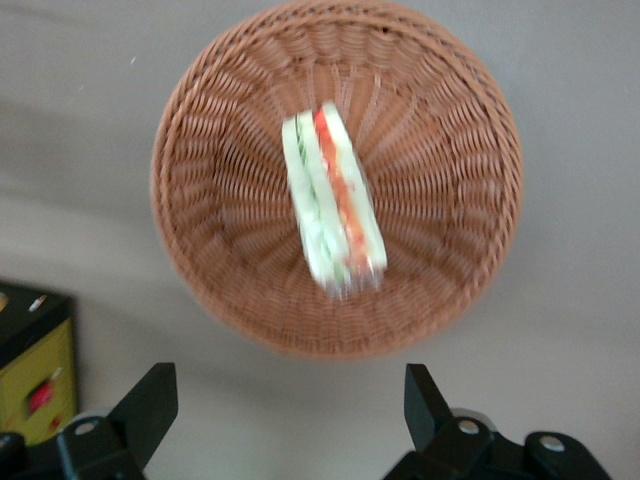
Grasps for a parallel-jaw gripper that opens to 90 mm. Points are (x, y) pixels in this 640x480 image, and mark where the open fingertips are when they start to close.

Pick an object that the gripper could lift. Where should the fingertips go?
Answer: [[292, 267], [398, 205]]

